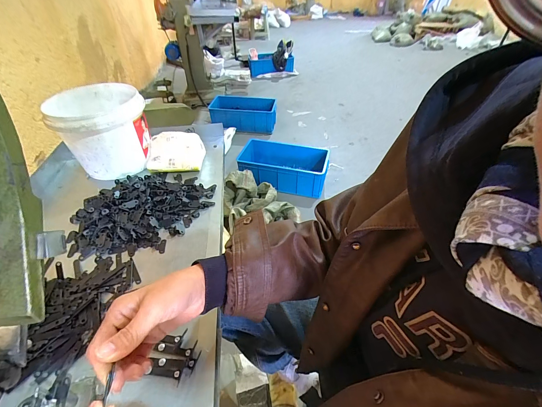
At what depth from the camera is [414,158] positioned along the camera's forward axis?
0.680ft

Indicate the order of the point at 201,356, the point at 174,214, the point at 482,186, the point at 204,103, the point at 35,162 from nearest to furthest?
1. the point at 482,186
2. the point at 201,356
3. the point at 174,214
4. the point at 35,162
5. the point at 204,103

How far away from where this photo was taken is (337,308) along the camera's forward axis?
0.300 m

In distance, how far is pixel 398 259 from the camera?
0.744ft

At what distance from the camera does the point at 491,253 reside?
13.3cm

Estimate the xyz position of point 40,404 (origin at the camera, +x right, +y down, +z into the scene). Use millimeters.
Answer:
(-261, 226, 291)

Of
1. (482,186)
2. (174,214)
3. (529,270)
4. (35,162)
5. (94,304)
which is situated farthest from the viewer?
(35,162)

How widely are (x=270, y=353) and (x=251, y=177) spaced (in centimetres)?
103.4

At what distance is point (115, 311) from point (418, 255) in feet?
0.889

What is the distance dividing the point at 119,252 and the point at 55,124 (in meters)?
0.285

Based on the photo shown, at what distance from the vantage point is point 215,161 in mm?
653

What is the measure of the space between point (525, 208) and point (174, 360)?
1.205ft

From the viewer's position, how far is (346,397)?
22.9 centimetres

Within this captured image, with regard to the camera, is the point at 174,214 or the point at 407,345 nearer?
the point at 407,345

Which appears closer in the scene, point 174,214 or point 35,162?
point 174,214

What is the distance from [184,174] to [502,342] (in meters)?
0.588

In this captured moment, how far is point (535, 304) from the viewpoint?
0.366 feet

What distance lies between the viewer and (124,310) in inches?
9.10

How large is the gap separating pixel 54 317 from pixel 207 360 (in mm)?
218

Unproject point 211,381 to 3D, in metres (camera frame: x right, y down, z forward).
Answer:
(-0.071, 0.212, 0.308)

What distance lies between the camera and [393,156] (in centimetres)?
26.6

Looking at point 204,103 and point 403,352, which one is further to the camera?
point 204,103

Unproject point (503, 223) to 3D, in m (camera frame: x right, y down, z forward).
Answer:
(0.116, 0.010, 0.129)
